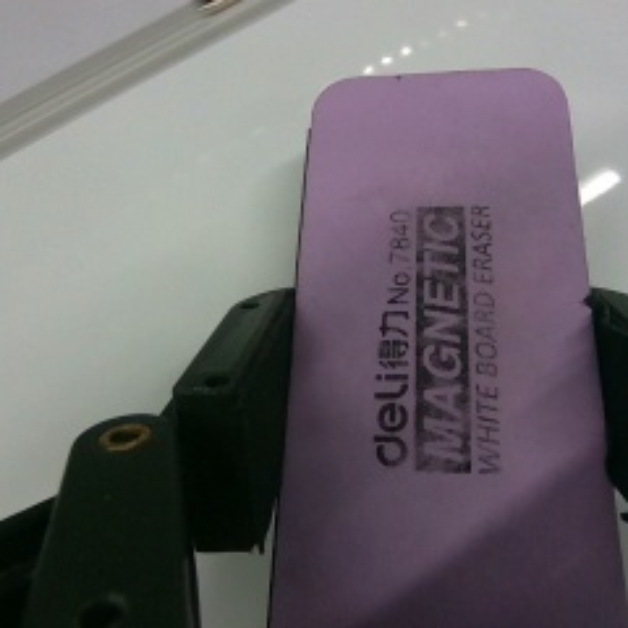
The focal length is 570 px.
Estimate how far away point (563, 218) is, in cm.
9.0
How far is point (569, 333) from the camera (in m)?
0.084
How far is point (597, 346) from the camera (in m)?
0.083
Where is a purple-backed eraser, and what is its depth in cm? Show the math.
Location: (448, 516)
Endpoints: (294, 349), (592, 349)
Size in pixels = 592 - 294 = 298 px
True size ~ 4.4 cm
Distance = focal length * true size / size in pixels = 570 * 4.4 / 298 = 8.4 cm
